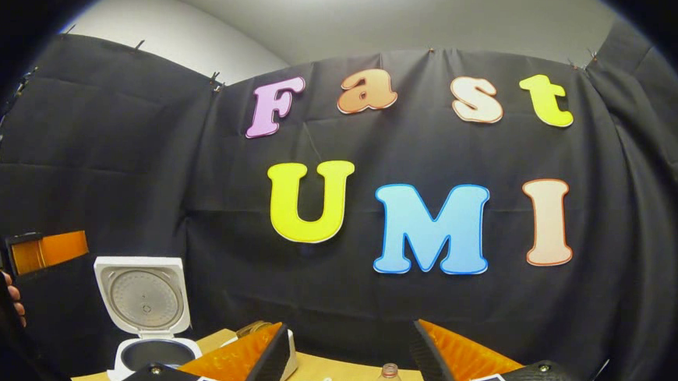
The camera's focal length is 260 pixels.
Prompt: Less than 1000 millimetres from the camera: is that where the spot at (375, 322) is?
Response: yes

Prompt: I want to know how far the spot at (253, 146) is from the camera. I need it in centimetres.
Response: 98.3 centimetres

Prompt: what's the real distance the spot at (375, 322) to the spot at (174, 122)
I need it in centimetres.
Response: 131.0 centimetres

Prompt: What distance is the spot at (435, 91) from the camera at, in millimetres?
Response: 813 millimetres

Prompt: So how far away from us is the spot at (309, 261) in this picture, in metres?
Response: 0.795 metres

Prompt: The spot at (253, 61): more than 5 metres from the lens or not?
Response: no

